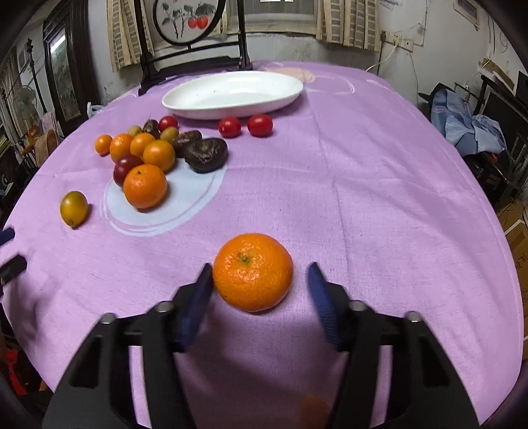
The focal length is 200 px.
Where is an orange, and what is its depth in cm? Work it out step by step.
Location: (251, 267)
Opposite edges: (212, 272), (292, 272)
Span in the image = 292 - 212 = 80 px
True span: about 4.3 cm
Distance from the camera = focal length * true span / span in the image = 200 * 4.3 / 80 = 10.8 cm
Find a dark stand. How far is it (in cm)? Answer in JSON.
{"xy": [152, 76], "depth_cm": 50.4}
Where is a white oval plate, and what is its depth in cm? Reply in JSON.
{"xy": [241, 94], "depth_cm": 34.7}
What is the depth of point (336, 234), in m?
0.142
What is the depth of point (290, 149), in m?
0.216
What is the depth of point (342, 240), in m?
0.138
